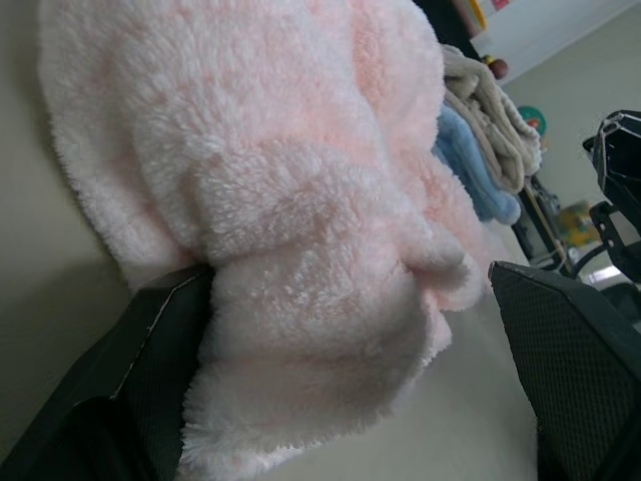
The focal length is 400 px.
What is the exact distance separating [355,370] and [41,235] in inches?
2.64

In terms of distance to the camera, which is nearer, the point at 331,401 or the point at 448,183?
the point at 331,401

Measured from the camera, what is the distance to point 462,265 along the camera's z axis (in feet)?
0.29

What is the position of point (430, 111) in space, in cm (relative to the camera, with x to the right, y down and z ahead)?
(4.1, -5.0, 15.0)

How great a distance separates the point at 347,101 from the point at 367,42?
0.146ft

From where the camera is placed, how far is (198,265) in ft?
0.29

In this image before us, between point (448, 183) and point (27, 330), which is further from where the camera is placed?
point (448, 183)

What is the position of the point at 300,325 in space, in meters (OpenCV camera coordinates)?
(-0.004, 0.015, 0.073)

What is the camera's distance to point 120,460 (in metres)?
0.06

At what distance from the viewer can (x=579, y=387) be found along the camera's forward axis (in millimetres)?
66

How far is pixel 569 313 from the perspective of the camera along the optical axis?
0.228ft

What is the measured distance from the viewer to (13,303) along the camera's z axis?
7.0 cm

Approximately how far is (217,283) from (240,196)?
19 millimetres

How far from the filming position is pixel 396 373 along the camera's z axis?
0.07m

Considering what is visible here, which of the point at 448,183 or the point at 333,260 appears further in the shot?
the point at 448,183

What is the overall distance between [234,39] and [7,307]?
0.06 meters

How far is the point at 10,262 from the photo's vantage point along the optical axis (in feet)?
0.24

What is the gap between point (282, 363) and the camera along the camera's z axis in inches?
2.97

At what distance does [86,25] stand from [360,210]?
0.07m

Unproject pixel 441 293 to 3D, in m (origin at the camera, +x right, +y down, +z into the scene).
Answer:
(0.027, 0.012, 0.090)

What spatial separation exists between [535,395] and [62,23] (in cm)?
12.3
